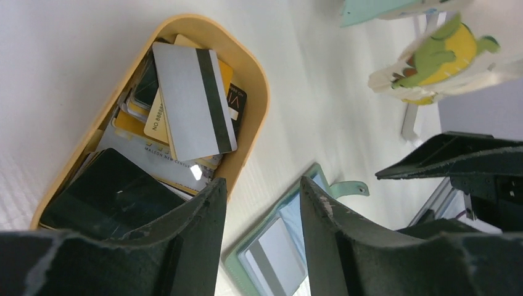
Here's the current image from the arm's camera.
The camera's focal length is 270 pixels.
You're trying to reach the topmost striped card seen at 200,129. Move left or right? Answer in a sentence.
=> With respect to the fingers, the topmost striped card seen at 200,129 is located on the left.
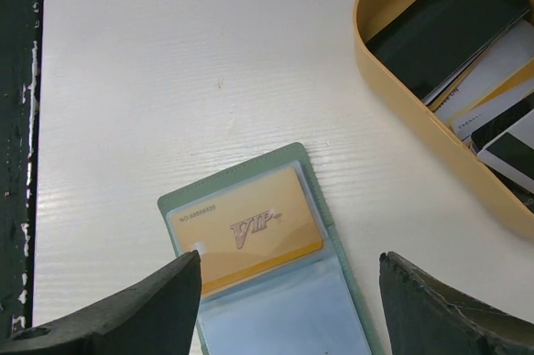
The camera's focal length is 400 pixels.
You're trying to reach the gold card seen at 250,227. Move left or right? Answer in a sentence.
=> With respect to the fingers, the gold card seen at 250,227 is located on the left.
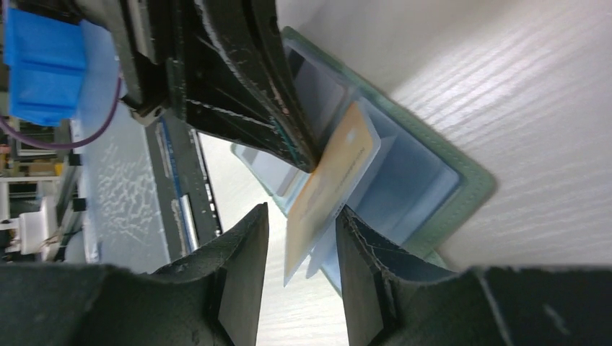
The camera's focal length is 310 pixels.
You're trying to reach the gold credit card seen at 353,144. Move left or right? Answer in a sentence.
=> With respect to the fingers, the gold credit card seen at 353,144 is located on the right.
